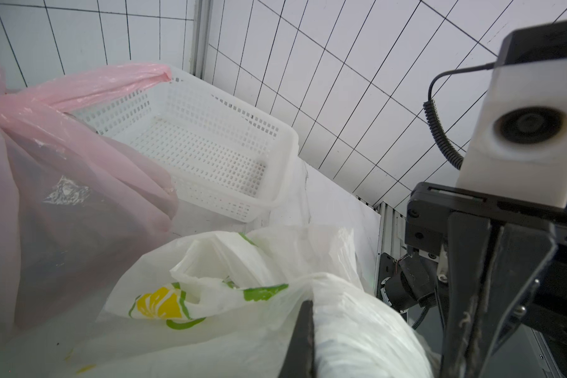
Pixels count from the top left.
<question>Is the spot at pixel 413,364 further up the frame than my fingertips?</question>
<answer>No.</answer>
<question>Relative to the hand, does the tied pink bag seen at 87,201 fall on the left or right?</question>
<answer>I'd say left.</answer>
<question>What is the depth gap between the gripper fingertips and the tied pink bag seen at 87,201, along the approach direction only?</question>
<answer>4.7 in more.</answer>
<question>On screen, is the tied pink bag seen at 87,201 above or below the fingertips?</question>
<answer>In the image, the tied pink bag seen at 87,201 is above the fingertips.</answer>
